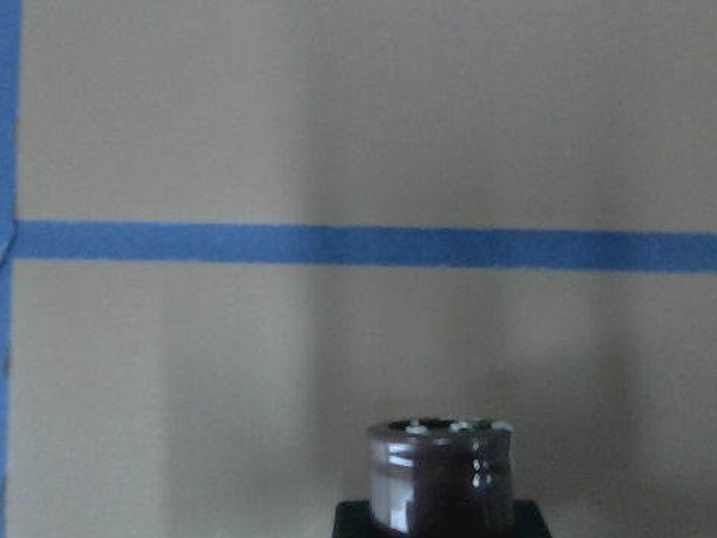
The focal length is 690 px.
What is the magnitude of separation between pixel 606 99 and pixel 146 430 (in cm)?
13.9

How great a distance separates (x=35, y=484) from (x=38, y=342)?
3.5 cm

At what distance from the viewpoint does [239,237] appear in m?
0.17

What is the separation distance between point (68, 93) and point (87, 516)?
0.11 m

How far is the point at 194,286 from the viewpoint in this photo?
0.570ft

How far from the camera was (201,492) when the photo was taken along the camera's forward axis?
0.17 metres

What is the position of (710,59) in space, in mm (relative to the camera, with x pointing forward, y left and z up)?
(166, -85, 51)

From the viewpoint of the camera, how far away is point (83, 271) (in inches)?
6.95

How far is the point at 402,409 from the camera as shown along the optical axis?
167 millimetres

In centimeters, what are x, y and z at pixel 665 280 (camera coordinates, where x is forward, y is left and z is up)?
(16.3, -7.3, -0.3)

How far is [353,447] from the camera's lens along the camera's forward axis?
0.548ft

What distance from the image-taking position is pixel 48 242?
17.8 cm

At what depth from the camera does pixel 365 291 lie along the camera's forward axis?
0.557 feet

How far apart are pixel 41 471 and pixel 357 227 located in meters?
0.10

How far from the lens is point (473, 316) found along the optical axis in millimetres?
167

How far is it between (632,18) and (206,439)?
0.480 ft

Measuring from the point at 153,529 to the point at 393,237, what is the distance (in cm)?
9.3

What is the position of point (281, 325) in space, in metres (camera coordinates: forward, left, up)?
(0.171, 0.019, -0.014)
